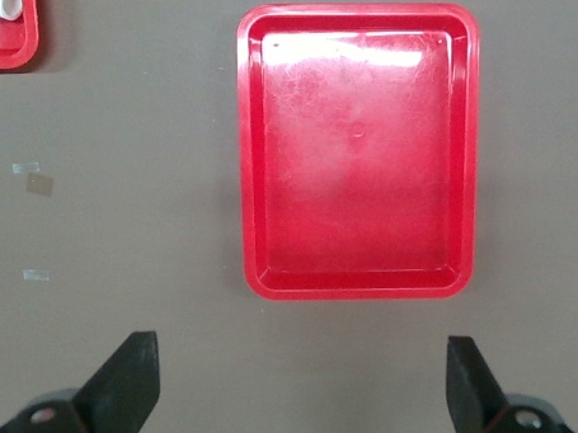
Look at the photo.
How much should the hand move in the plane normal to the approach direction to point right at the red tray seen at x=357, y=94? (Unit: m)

0.035 metres to the right; 0.096 metres up

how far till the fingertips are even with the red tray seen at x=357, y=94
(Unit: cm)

approximately 41.5 centimetres

